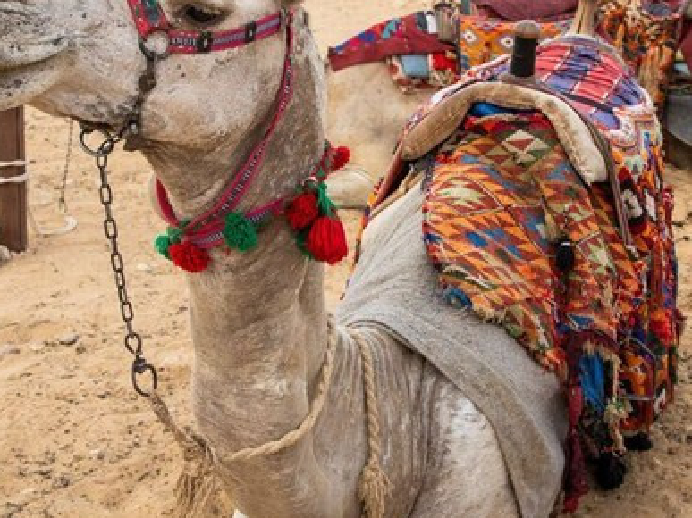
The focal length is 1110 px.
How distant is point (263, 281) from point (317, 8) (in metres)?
12.2

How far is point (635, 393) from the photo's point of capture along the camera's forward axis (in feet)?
12.2

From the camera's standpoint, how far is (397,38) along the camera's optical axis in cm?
716

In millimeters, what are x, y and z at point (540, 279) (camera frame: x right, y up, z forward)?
(599, -63, 3374)

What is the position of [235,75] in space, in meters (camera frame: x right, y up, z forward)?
(-0.21, 0.35, 2.15)

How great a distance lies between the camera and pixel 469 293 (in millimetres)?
3187

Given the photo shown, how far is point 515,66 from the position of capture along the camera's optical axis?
373cm

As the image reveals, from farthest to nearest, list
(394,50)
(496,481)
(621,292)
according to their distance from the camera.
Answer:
1. (394,50)
2. (621,292)
3. (496,481)

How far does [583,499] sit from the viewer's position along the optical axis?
3.69 m

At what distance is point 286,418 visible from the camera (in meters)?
2.41

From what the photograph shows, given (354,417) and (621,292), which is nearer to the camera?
(354,417)

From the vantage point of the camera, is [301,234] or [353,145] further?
[353,145]

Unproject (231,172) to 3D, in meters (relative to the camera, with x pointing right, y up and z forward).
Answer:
(-0.23, 0.17, 2.24)

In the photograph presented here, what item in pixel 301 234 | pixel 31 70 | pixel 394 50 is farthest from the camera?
pixel 394 50

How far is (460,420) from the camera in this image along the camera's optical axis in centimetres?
297

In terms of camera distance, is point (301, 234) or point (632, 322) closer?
point (301, 234)

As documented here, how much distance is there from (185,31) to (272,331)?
652 millimetres

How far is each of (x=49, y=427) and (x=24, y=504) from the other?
20.4 inches

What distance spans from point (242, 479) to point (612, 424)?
142 cm

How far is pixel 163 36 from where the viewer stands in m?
2.07

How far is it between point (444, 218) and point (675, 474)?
1.30 meters

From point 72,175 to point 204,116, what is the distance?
5652mm

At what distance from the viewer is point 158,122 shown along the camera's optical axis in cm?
208
